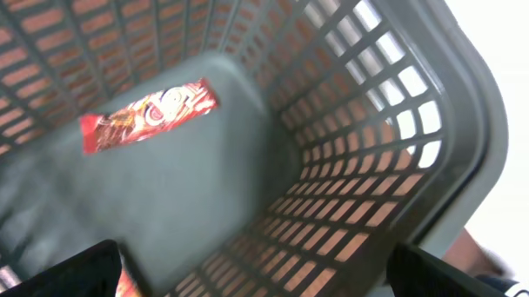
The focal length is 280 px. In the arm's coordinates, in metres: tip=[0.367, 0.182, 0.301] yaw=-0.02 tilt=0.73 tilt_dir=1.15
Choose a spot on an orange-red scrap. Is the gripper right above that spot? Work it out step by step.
Orange-red scrap: at (130, 287)
Going straight down, the gripper lands at: (176, 226)
Gap right in the image ≈ -0.047 m
Gap up in the image ≈ -0.063 m
Image right, in the arm's axes = (cos(yaw), sin(yaw)) = (cos(-0.02), sin(-0.02)) = (1.000, -0.020)
Image up, in the arm's axes = (-sin(yaw), cos(yaw)) = (0.020, 1.000)
Move = gap right · image right + gap up · image up = -0.047 · (1.000, -0.020) + (-0.063) · (0.020, 1.000) = (-0.048, -0.062) m
Goal = tip + move = (0.367, 0.182) + (-0.048, -0.062) = (0.319, 0.120) m
Distance to move = √((-0.048)² + (-0.062)²) = 0.078 m
Lined up (within 0.02 m)? 0.078 ≥ 0.02, so no
